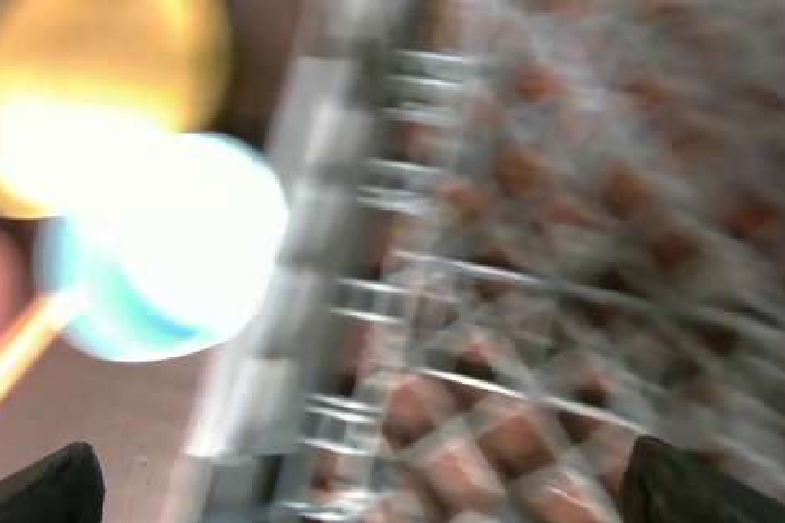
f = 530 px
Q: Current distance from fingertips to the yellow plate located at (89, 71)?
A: 35.9 centimeters
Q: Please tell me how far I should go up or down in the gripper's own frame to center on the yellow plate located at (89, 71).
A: up 5.9 centimeters
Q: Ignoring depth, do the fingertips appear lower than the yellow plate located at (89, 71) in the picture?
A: yes
